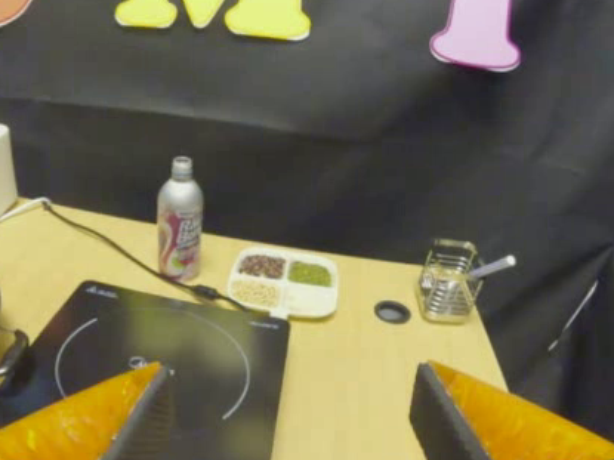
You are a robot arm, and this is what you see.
I want the depth gap: how far behind the induction cooktop at x=193, y=408 is pixel x=608, y=230?
471 mm, approximately.

I want the depth gap: how far behind pixel x=468, y=326 is pixel x=120, y=124?
160 mm, approximately.

I want the depth gap: how far behind pixel x=37, y=423 is pixel x=352, y=419?
388 mm, approximately.

I want the depth gap: how far behind pixel x=225, y=408 is pixel x=459, y=277?
250 mm, approximately.

how far apart pixel x=352, y=419 and the induction cooktop at x=193, y=408
Estimated: 176 mm.

How far off is pixel x=608, y=230 from pixel x=37, y=423?
About 1083 mm, straight-line.

